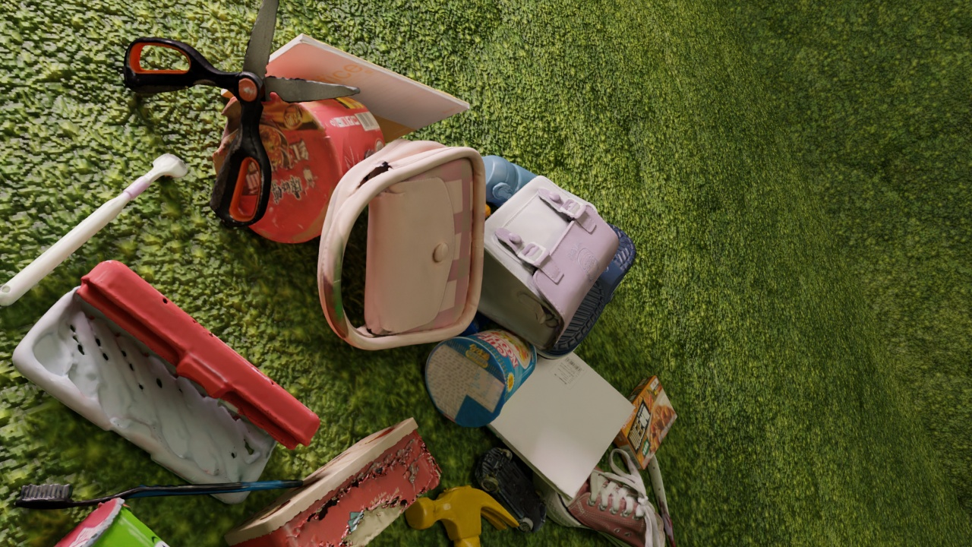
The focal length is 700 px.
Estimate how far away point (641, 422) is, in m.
1.001
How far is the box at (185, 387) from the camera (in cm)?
51.7
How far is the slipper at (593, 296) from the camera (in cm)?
93.8
